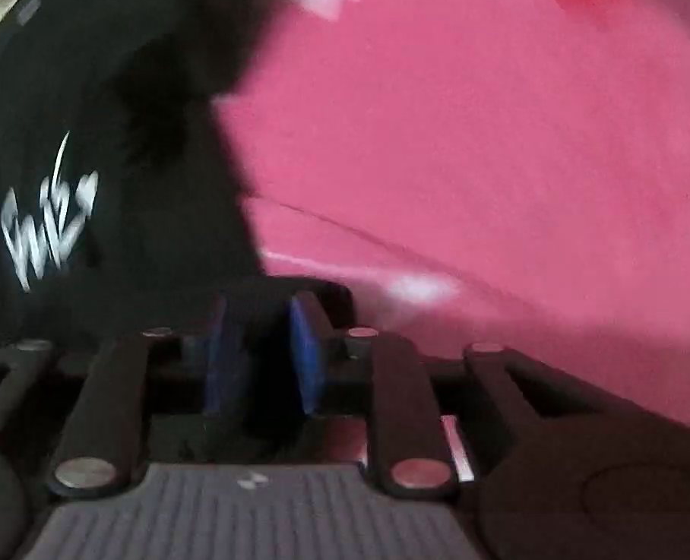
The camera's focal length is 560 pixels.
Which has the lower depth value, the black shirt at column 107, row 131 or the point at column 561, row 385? The point at column 561, row 385 is closer to the camera.
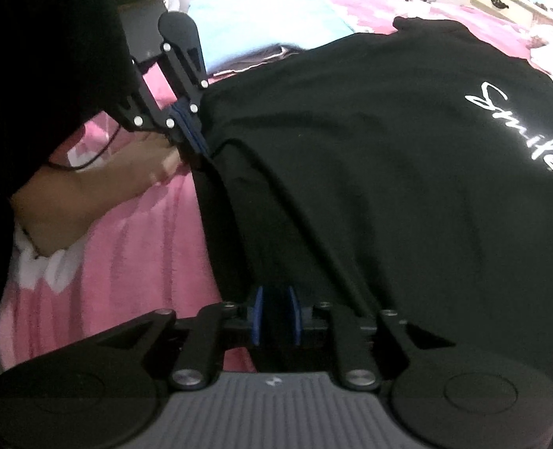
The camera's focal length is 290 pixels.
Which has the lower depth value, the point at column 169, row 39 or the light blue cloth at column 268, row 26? The point at column 169, row 39 is closer to the camera.
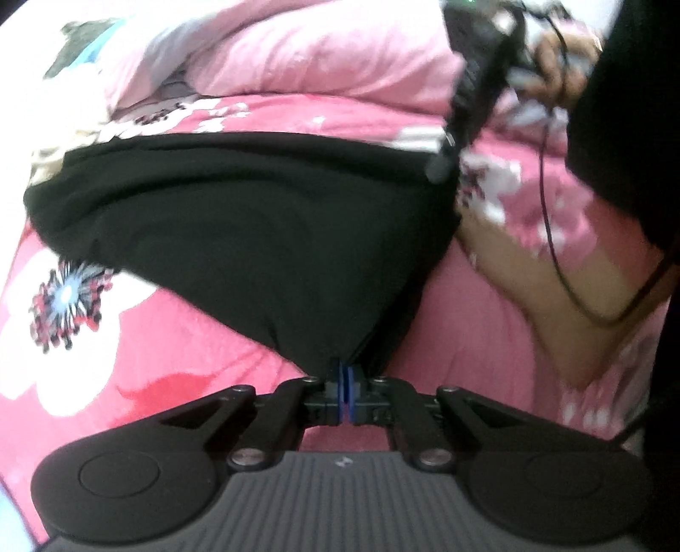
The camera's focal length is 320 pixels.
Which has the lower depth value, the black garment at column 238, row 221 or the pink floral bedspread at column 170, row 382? The pink floral bedspread is closer to the camera.
